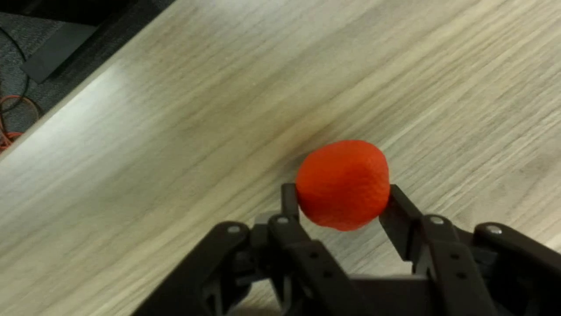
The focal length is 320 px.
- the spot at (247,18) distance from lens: 15.6 cm
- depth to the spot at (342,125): 18.4 cm
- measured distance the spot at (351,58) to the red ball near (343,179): 6.8 cm
